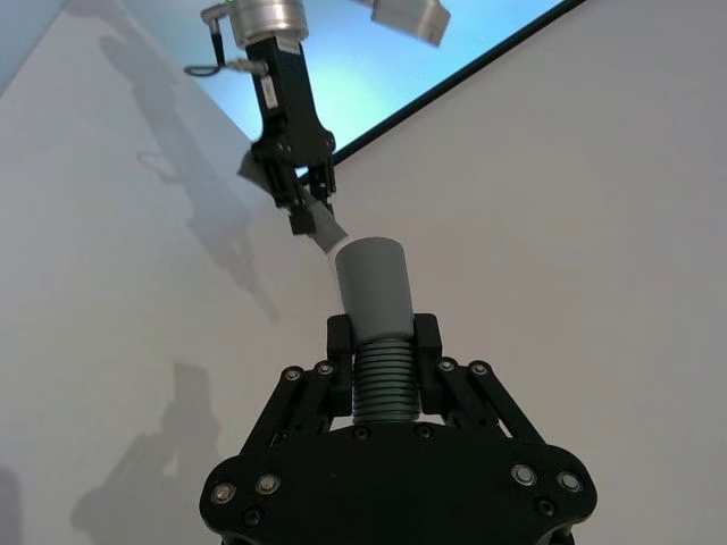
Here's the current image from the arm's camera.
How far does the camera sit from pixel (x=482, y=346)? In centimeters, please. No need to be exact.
approximately 56cm
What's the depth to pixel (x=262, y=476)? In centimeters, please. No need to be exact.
approximately 10cm
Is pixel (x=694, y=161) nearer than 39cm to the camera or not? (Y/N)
N
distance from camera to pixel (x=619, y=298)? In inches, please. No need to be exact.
approximately 20in
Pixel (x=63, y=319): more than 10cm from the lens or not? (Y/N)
Y
